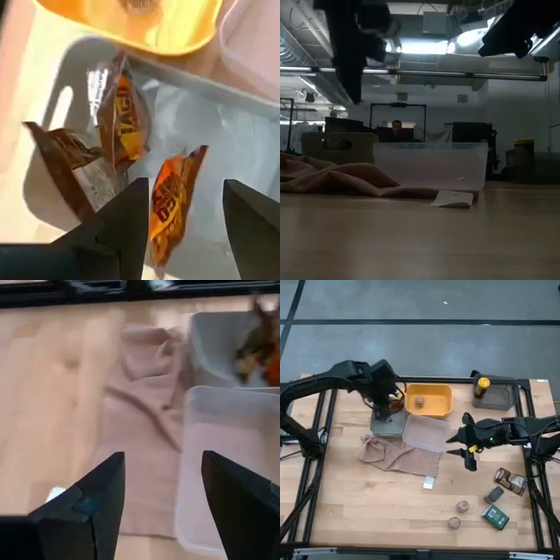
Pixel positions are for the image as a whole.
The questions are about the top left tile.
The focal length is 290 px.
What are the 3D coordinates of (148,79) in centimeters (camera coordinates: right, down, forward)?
(0.8, -5.6, 26.7)

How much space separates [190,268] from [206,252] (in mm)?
37

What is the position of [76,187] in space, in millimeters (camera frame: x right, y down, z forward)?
(-37, 28, 170)

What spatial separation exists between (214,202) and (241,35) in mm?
155

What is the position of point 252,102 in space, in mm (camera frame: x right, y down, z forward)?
(85, -28, 213)

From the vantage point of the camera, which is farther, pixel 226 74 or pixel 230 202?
pixel 226 74

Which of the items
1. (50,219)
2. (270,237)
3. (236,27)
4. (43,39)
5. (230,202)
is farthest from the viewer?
(43,39)

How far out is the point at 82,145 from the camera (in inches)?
8.02

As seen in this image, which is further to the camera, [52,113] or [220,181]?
[220,181]

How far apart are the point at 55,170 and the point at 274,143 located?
19.3 cm

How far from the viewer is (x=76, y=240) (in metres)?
0.062

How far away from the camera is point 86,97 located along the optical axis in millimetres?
250

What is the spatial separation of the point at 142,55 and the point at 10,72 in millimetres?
154

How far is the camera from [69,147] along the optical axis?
7.46 inches

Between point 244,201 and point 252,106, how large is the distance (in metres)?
0.164

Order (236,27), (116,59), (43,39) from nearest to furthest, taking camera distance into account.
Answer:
1. (116,59)
2. (236,27)
3. (43,39)

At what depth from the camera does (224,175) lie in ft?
0.869

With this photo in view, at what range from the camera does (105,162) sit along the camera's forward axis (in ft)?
0.639

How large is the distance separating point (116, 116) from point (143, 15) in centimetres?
12.7

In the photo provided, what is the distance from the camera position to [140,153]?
0.222m

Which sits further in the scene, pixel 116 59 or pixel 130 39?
pixel 130 39

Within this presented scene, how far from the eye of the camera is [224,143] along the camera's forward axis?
0.263 metres

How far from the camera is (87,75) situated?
230mm
